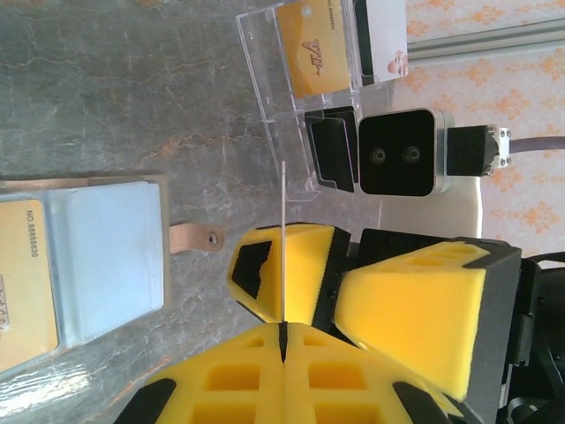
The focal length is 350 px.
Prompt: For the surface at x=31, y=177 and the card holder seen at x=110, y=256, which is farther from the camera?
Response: The card holder seen at x=110, y=256.

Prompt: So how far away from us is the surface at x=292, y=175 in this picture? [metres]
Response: 0.407 metres.

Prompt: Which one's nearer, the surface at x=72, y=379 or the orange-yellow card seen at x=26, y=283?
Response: The orange-yellow card seen at x=26, y=283.

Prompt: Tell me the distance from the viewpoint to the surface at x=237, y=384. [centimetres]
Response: 7.2 centimetres.

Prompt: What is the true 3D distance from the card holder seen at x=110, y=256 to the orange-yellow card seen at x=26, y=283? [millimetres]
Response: 48 millimetres.

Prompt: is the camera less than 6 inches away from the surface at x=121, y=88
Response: No.

